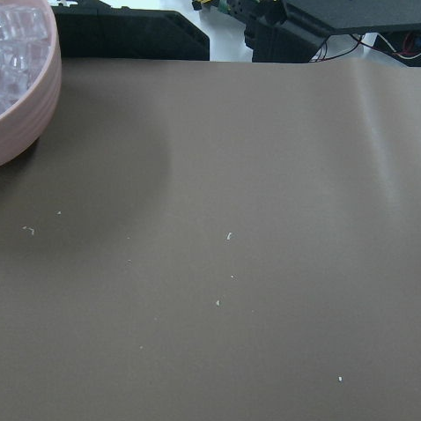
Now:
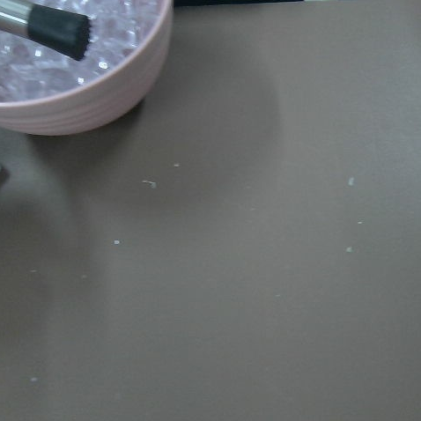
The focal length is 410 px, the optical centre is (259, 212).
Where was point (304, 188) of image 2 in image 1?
[183, 241]
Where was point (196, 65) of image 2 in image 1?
[94, 115]
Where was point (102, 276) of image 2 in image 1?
out of view
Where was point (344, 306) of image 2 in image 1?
[206, 359]
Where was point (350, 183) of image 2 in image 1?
[228, 238]
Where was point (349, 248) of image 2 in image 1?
[218, 302]
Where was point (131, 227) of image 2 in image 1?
[4, 273]
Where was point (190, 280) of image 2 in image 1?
[57, 329]
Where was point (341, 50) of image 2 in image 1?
[235, 110]
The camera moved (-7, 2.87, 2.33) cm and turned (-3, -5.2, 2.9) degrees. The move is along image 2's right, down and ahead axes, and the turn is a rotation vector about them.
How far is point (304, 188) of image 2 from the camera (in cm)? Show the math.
Match in image 1: (183, 241)
Lens distortion: small
Without the rotation = (183, 241) rotated by (3, 5.2, -2.9) degrees = (222, 222)
Disparity in x = 222 - 304 = -82 px
Pixels from centre = 222 - 259 = -37 px
Depth = (focal length * move right - pixels from centre * move ahead) / disparity = (410 * (-7) - (-37) * 2.33) / (-82) = (-2870 - (-86.21)) / (-82) = -2783.79 / (-82) = 33.9 cm
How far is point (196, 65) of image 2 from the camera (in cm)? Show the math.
Match in image 1: (94, 115)
Lens distortion: small
Without the rotation = (94, 115) rotated by (3, 5.2, -2.9) degrees = (129, 103)
Disparity in x = 129 - 196 = -67 px
Pixels from centre = 129 - 259 = -130 px
Depth = (focal length * move right - pixels from centre * move ahead) / disparity = (410 * (-7) - (-130) * 2.33) / (-67) = (-2870 - (-302.9)) / (-67) = -2567.1 / (-67) = 38.3 cm
